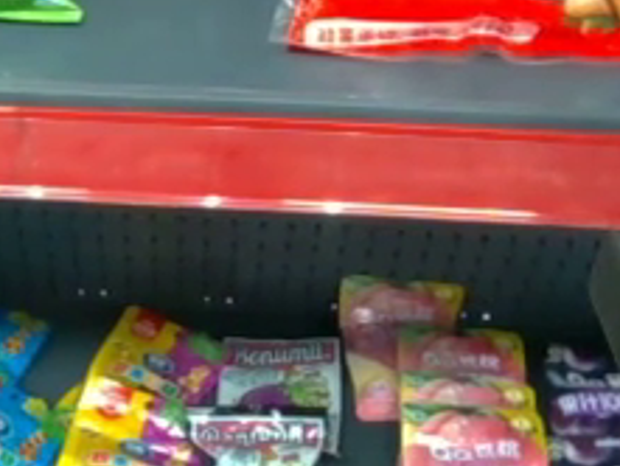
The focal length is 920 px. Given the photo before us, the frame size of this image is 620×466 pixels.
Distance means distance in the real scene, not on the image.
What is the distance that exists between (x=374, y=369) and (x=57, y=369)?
28.2cm

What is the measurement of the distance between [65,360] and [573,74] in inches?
20.58

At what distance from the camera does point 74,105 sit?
39.2 centimetres

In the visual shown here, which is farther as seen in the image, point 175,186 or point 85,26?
point 85,26

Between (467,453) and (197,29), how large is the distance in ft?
1.417

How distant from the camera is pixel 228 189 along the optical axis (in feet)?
1.312

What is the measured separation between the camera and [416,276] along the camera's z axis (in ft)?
2.828

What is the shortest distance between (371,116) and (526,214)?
3.13 inches

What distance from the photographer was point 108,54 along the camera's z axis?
1.386 feet

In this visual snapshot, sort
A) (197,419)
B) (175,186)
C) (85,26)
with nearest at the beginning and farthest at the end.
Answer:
(175,186) → (85,26) → (197,419)

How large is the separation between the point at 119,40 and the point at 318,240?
423mm

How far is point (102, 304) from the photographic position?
86.0 cm

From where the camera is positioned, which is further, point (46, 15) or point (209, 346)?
point (209, 346)

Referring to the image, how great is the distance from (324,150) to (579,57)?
0.448 feet

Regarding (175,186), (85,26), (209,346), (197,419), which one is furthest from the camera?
(209,346)

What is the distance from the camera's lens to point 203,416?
2.417ft

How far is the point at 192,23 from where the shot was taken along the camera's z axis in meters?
0.456

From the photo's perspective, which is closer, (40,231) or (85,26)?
(85,26)

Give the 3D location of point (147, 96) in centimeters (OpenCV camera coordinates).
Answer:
(-7.1, -5.8, 39.5)

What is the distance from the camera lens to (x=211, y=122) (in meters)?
0.396

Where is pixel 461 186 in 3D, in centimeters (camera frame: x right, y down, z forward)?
(6.3, -1.9, 40.9)

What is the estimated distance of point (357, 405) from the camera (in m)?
0.793

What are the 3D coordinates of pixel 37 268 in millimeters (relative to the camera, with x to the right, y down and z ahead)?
(-257, 34, 838)
